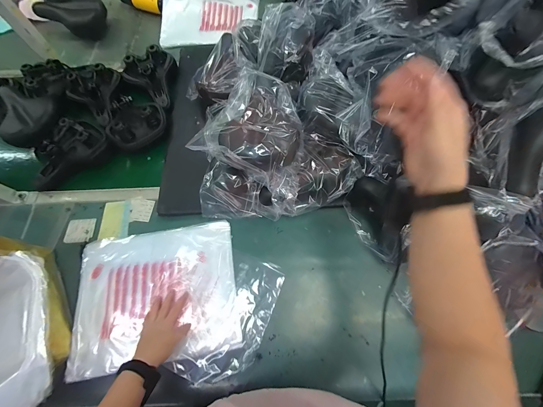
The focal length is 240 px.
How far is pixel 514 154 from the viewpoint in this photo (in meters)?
0.459

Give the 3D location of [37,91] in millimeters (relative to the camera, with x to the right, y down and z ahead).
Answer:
(-747, -357, 776)

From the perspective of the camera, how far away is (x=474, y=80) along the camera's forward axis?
0.493 metres

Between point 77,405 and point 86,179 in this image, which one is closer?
point 77,405

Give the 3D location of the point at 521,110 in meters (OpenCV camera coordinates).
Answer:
(0.467, -0.173, 0.454)

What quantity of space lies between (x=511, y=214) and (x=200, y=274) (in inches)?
26.59

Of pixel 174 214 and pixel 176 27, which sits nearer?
pixel 174 214

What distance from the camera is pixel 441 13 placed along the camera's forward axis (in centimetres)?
43.7

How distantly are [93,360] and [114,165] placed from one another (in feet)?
1.837

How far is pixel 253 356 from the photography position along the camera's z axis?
55.1cm

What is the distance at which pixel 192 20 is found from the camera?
0.998 m

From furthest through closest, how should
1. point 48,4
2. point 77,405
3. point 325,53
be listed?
point 48,4
point 325,53
point 77,405

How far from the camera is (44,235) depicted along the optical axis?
671mm

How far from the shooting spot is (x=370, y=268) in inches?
24.40

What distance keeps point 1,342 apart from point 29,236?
0.291 meters

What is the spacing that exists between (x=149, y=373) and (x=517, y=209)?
74.4 centimetres

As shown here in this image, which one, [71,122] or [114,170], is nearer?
[71,122]

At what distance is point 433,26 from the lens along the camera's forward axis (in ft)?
1.509

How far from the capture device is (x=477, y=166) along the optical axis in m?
0.516

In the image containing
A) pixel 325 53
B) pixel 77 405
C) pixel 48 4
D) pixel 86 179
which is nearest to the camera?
pixel 77 405

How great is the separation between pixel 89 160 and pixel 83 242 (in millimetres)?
245

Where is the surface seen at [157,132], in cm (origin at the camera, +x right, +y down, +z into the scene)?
(-35.5, -22.2, 76.0)

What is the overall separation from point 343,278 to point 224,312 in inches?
12.16
